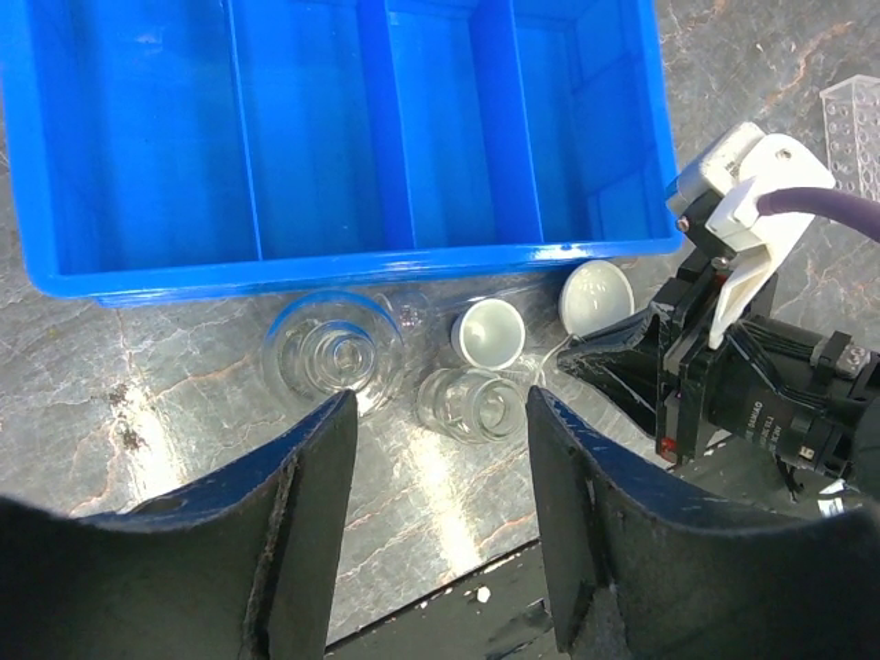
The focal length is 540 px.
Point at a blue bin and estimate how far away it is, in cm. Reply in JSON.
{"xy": [209, 147], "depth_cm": 31.8}
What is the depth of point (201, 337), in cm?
31.3
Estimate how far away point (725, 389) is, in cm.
24.2
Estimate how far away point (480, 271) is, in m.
0.340
